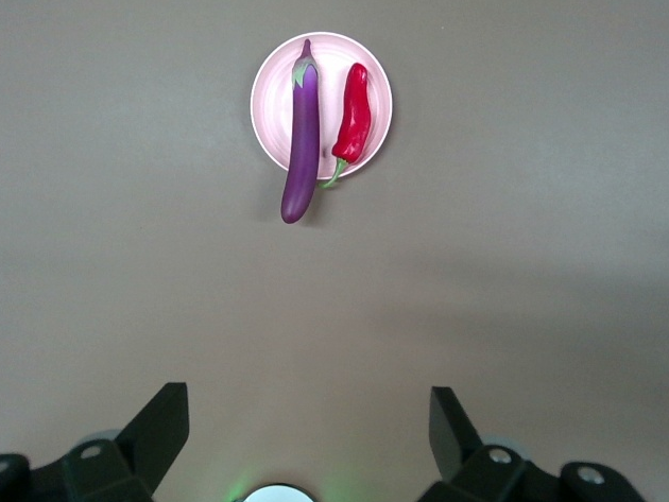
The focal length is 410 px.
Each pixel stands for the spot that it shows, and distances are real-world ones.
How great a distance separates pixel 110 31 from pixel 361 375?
641 mm

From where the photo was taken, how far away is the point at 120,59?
600mm

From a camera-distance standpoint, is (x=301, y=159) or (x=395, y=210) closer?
(x=301, y=159)

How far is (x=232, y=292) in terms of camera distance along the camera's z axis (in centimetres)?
65.2

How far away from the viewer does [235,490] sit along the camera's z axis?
0.71 meters

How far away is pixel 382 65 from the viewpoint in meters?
0.59

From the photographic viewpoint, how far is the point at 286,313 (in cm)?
65.4

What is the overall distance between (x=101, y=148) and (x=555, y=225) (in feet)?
2.28

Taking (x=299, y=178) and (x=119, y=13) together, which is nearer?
(x=299, y=178)

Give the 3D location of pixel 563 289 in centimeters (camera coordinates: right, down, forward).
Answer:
(35.2, 5.9, 62.7)

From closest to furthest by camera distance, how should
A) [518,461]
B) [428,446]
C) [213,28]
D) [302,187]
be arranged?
[518,461]
[302,187]
[213,28]
[428,446]

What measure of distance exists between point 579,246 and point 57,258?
2.667 ft

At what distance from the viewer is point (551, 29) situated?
57.0cm

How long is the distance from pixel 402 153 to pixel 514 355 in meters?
0.36

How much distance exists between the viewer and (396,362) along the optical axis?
660 millimetres

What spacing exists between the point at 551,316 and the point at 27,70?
0.88 meters

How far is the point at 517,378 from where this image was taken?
655 mm

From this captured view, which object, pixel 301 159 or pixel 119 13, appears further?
pixel 119 13

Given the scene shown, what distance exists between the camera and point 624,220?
1.989ft

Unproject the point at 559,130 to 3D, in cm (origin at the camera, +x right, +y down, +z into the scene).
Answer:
(32.4, -17.5, 59.0)

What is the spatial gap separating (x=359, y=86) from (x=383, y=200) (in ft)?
0.54

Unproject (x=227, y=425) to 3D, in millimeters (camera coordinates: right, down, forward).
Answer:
(-180, 295, 691)

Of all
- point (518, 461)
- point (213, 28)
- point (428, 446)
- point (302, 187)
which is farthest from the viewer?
point (428, 446)
